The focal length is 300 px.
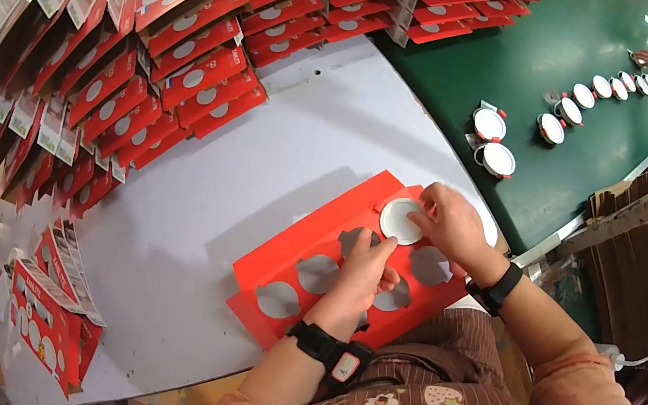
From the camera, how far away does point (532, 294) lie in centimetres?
29.9

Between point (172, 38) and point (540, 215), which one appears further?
point (540, 215)

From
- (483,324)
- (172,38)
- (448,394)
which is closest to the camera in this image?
(448,394)

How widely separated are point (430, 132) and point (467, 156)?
0.090 m

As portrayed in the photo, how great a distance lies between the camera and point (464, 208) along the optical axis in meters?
0.385

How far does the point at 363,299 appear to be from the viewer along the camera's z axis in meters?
0.368

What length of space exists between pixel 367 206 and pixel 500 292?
24.2 centimetres

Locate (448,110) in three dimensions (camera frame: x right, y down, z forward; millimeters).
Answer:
(271, -204, 594)

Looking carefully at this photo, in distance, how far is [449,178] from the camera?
0.536 m

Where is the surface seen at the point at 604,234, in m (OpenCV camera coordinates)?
(0.464, 0.044, 0.327)

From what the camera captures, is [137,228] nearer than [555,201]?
No

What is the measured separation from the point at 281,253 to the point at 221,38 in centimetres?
38.1

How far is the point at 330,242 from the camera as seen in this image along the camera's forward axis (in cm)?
45.2

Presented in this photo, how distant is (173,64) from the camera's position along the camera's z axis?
0.448 metres

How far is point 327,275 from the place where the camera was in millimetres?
517

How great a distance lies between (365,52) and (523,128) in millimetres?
424

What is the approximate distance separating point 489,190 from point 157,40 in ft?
2.190

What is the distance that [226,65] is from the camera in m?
0.491

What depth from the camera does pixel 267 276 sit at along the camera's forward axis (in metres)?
0.446

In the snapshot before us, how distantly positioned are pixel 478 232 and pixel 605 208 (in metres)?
0.372

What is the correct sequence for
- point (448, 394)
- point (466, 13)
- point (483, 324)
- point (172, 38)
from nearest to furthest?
point (448, 394), point (172, 38), point (483, 324), point (466, 13)

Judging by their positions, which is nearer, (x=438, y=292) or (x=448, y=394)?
(x=448, y=394)

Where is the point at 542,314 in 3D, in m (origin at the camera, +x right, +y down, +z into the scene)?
(0.270, 0.135, 0.277)
